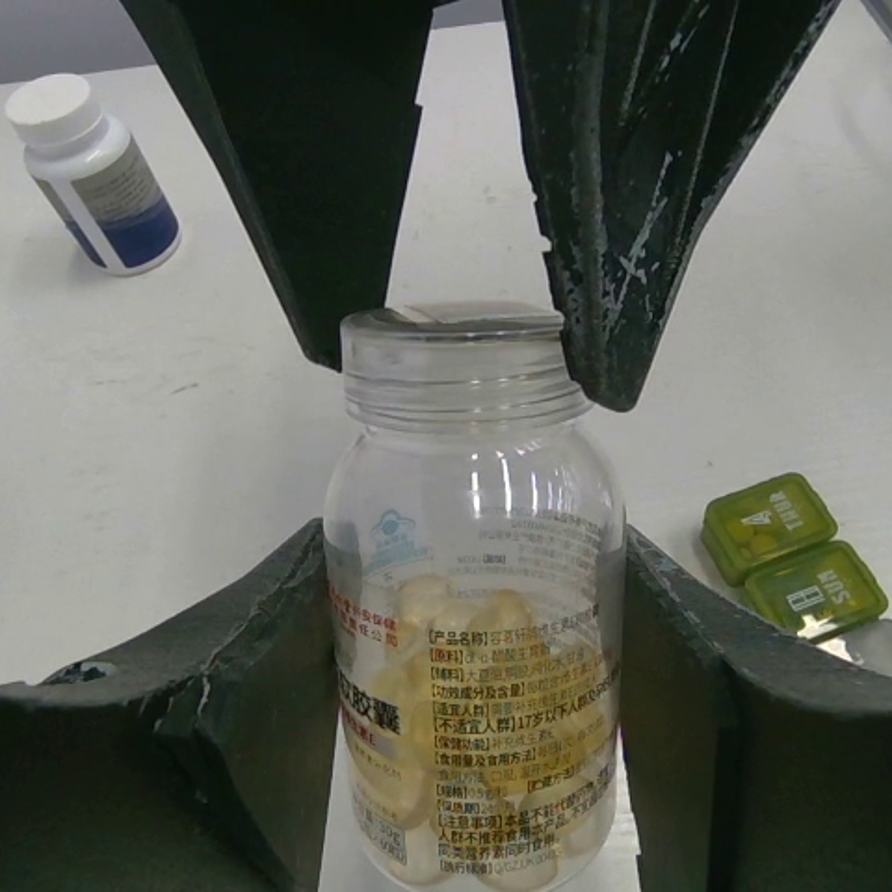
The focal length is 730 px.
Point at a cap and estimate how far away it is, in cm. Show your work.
Location: (54, 110)
Endpoints: (15, 129), (91, 91)
Span in pixels = √((91 - 15)² + (129 - 91)²) = 85 px
Actual span ≈ 3.7 cm
Distance = focal length · actual span / span in pixels = 730 · 3.7 / 85 = 31.8 cm
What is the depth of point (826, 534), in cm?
25.3
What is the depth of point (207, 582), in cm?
28.8
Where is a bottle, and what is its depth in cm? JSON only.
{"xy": [474, 515], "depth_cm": 10.4}
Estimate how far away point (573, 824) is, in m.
0.117
